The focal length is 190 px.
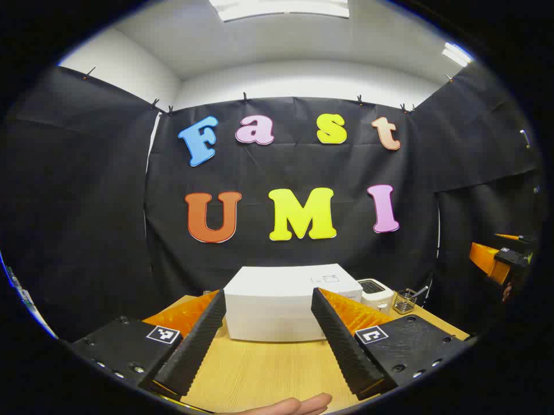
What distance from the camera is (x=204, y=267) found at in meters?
0.840

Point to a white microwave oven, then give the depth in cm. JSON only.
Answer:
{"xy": [280, 302], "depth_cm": 40.7}

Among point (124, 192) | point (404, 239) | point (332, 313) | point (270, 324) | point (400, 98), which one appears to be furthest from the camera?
point (400, 98)

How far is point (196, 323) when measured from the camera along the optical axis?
0.080 metres

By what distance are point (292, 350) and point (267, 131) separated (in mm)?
1133

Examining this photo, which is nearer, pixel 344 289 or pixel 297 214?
pixel 344 289

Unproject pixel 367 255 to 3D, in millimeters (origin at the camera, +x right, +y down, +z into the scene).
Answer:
(460, 275, 829)

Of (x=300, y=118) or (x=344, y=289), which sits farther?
(x=300, y=118)

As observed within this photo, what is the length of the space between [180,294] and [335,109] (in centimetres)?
156.5

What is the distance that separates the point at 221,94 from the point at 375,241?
143.3cm

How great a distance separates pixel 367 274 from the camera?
813 mm

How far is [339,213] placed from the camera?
889mm

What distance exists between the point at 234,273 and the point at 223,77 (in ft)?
5.175

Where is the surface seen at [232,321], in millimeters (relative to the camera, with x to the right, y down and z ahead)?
(-121, 362, 412)

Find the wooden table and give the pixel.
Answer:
(263, 368)

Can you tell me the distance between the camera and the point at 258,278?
0.550 metres

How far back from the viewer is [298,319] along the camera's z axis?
15.96 inches

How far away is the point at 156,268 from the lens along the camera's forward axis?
80.6 centimetres

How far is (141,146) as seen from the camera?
78.8cm
